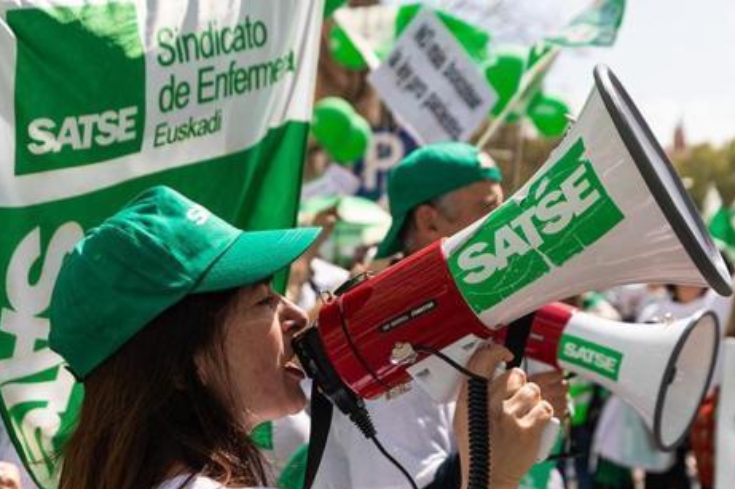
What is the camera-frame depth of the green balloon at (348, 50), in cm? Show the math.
Opposite edges: (331, 25), (363, 69)
Actual size across the view ~ 35.7 cm
Size in the image = sqrt((363 - 331)**2 + (69 - 25)**2) = 54 px
Focal length ~ 1120 px
Depth = focal length * actual size / size in the image = 1120 * 35.7 / 54 = 740.4 cm
